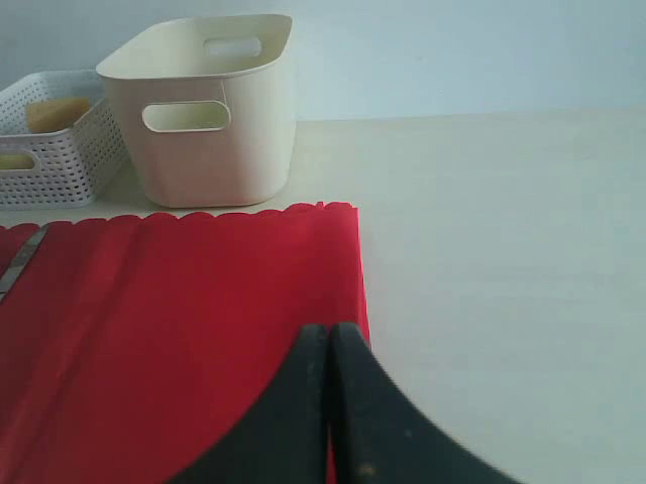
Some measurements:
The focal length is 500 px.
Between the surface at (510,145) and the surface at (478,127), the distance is 6.2 cm.
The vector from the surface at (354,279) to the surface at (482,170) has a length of 23.9 cm.
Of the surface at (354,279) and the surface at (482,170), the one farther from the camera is the surface at (482,170).
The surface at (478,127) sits 65.2 cm from the camera.
